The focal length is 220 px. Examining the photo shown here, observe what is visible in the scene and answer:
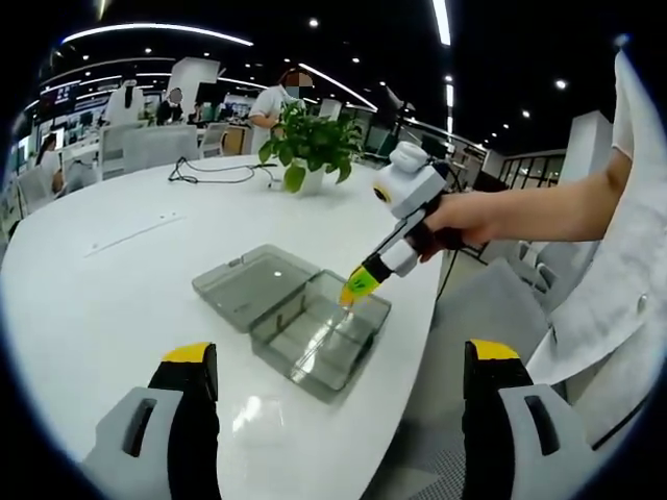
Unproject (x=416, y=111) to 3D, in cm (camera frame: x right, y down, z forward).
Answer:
(197.8, -347.3, 455.7)

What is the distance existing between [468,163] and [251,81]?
5.820 meters

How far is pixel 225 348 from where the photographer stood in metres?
0.217

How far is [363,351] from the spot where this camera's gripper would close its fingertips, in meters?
0.128

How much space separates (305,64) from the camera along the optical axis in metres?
3.654

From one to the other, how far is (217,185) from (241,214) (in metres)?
0.247

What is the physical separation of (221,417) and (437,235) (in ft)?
1.032

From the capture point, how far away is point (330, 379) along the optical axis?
0.223 m

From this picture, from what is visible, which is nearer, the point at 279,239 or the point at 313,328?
the point at 313,328

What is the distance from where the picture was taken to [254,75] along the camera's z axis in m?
3.855

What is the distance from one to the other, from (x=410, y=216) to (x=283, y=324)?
20.7cm

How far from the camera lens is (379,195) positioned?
0.855 feet

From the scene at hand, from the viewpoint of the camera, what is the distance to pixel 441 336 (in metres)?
0.311

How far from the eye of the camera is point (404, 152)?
0.219 metres

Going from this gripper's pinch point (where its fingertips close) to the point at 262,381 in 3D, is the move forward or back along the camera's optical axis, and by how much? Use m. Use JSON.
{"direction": "forward", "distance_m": 0.082}

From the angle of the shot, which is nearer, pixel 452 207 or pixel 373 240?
pixel 452 207

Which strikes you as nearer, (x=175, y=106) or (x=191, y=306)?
(x=191, y=306)

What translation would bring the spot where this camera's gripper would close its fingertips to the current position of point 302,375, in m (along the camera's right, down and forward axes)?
(-0.038, 0.065, 0.071)

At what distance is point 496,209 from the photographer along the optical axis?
20.1cm

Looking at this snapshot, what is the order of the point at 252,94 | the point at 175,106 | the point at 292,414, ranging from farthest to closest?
1. the point at 252,94
2. the point at 175,106
3. the point at 292,414

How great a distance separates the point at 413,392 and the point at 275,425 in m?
0.179

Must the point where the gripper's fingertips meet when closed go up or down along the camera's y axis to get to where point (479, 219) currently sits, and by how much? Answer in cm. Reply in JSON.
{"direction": "up", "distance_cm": 9.2}

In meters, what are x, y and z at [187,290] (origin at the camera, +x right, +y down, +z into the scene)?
(-0.226, 0.062, 0.268)

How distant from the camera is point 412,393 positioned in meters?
0.233

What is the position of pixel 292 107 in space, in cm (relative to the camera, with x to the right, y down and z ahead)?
(-15.9, -48.5, 63.4)

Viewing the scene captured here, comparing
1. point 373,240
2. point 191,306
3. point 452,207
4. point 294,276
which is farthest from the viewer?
point 373,240

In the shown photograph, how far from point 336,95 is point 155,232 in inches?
224.67
